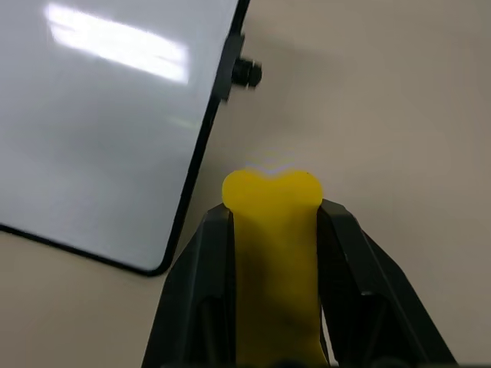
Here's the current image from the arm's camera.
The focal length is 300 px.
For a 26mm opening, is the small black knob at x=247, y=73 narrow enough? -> Yes.
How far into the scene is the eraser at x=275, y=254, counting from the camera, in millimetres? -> 88mm.
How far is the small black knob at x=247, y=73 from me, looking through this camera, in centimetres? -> 15cm.
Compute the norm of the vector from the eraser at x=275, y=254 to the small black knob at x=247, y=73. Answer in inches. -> 4in.
